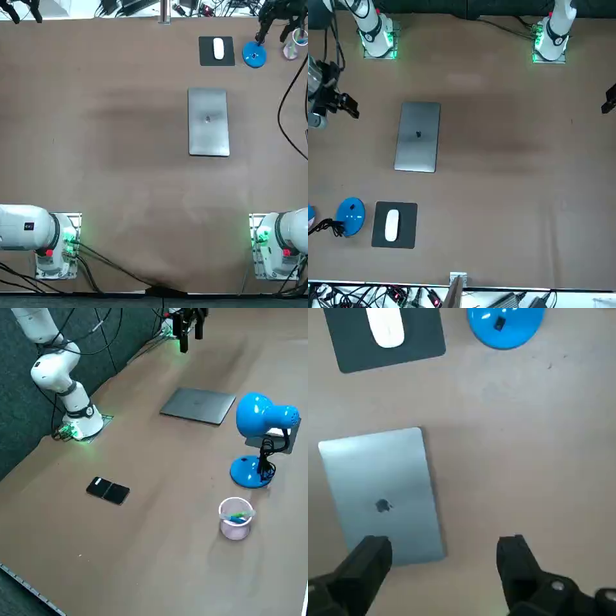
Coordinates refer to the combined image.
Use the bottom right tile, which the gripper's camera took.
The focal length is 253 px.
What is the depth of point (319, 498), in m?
0.54
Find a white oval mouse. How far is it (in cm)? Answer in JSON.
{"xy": [386, 326], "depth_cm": 44.3}
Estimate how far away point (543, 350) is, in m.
0.47
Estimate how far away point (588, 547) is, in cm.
56.6
